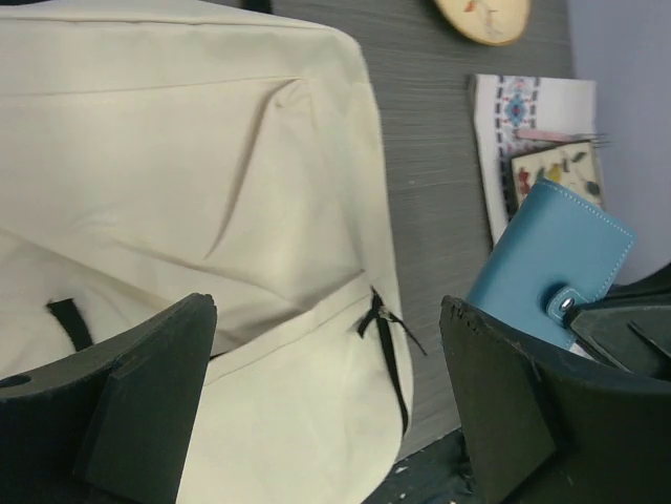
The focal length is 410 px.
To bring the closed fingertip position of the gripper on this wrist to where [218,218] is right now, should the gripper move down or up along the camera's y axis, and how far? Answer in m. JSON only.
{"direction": "up", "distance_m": 0.039}

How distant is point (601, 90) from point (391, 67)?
0.41 metres

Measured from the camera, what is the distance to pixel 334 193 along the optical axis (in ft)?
1.03

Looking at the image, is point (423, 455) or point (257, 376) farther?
point (423, 455)

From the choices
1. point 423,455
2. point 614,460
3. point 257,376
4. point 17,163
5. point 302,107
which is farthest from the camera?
point 423,455

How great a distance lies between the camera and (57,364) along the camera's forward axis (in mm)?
83

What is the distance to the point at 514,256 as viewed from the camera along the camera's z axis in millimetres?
221

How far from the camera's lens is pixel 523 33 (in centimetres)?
56.0

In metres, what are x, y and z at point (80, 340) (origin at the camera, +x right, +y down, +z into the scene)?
(-0.122, 0.041, 0.195)

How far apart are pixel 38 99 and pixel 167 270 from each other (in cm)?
10.2

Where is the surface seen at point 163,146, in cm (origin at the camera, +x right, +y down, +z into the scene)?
(-9.7, -6.0, 23.0)

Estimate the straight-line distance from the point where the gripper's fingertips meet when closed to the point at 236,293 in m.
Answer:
0.12

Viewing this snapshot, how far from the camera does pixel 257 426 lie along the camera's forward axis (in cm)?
28.5

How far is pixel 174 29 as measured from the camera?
0.738ft

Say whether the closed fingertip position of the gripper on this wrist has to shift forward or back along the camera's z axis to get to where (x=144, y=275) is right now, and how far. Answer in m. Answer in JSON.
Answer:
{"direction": "forward", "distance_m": 0.067}

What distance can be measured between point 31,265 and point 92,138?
7.0 centimetres

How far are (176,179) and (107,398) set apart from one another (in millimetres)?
176

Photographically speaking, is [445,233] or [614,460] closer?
[614,460]

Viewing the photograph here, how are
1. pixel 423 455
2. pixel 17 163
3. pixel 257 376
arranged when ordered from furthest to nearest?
pixel 423 455 → pixel 257 376 → pixel 17 163

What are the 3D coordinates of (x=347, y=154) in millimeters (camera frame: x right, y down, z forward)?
(9, -80, 333)

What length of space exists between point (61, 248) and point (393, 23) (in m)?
0.39

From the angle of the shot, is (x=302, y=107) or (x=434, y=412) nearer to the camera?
(x=302, y=107)

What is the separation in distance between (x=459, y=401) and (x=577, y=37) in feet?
2.38

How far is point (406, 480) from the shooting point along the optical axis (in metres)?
0.43

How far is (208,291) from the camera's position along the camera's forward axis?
24.1 cm

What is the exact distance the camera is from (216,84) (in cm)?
24.9

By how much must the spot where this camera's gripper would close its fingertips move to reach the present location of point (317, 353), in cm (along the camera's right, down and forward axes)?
(-1.1, 5.7, 16.4)
